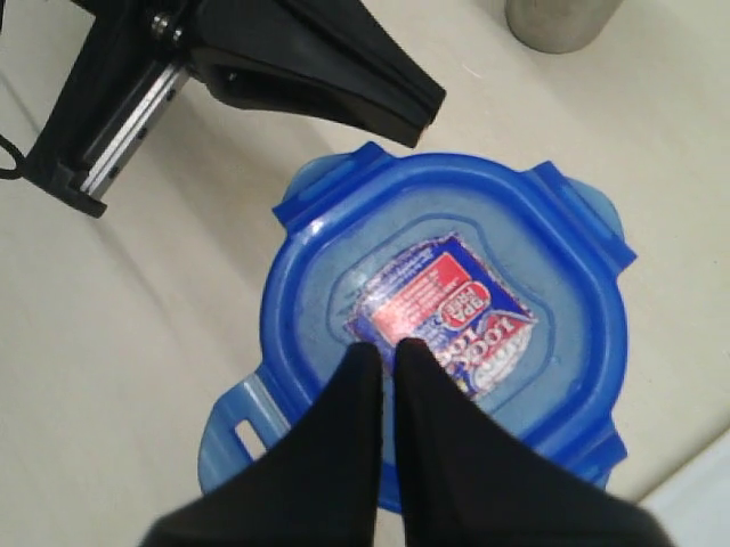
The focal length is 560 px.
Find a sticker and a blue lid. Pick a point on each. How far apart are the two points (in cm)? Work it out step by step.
Sticker: pixel (451, 307), depth ≈ 13.1 cm
Blue lid: pixel (502, 218), depth ≈ 13.6 cm
Offset in the image plane ≈ 2.5 cm
Depth offset = 13.6 - 13.1 = 0.5 cm
Straight-line distance = √(offset in the image plane² + depth offset²) = √(2.5² + 0.5²) = 2.5 cm
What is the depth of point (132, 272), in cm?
31.5
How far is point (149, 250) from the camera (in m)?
0.317
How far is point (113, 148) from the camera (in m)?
0.167
